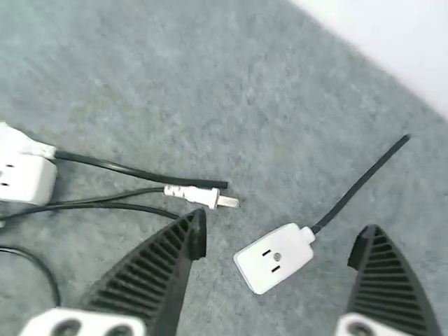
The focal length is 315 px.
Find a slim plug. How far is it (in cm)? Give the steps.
Pixel: (199, 197)
Edges: (166, 195), (238, 200)
Size in the image = √((238 − 166)² + (200 − 195)²) = 72 px
Actual size ≈ 5.4 cm
Distance from the camera = focal length × actual size ÷ size in the image = 315 × 5.4 ÷ 72 = 23.6 cm
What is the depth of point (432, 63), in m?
0.258
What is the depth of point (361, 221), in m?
0.249
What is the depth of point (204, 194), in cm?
21.6
